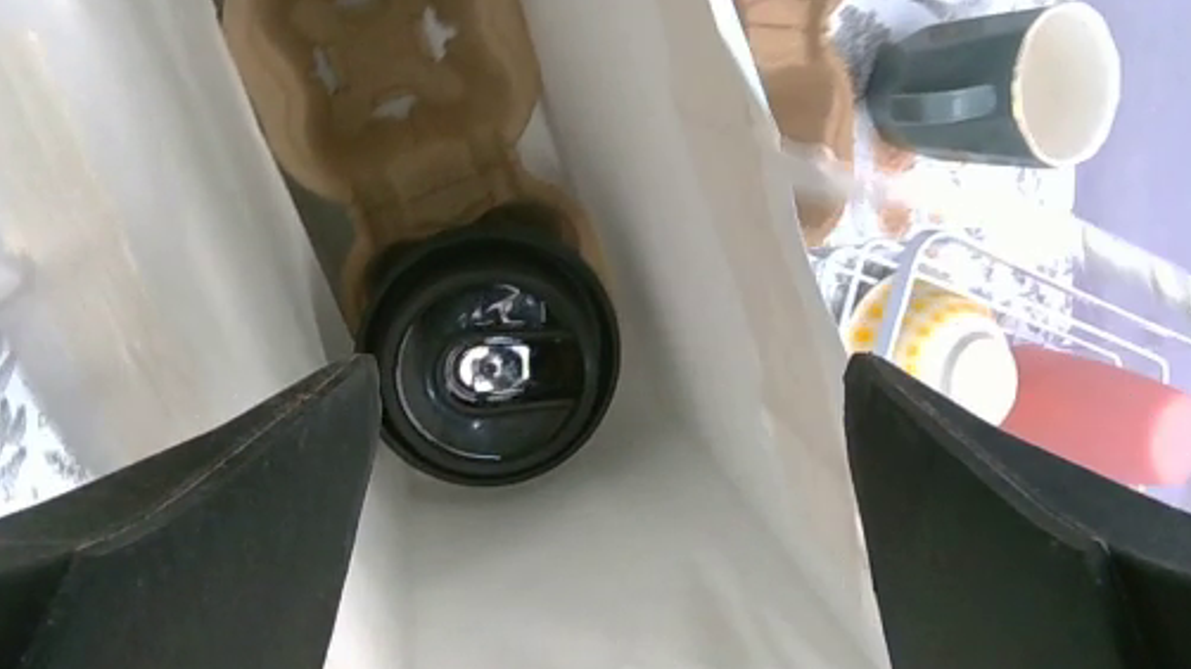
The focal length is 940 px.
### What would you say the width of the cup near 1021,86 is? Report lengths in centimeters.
7.6

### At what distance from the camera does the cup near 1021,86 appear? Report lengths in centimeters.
44.8

